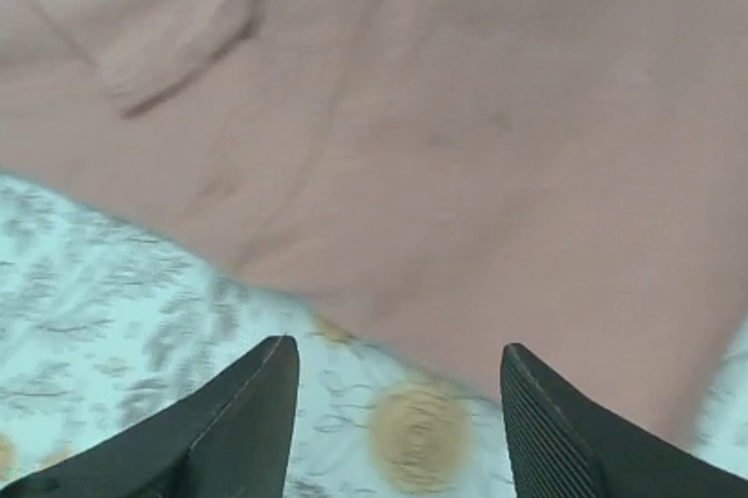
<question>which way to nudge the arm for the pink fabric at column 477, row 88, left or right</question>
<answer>right</answer>
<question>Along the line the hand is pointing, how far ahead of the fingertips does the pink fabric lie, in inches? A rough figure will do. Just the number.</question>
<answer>6</answer>
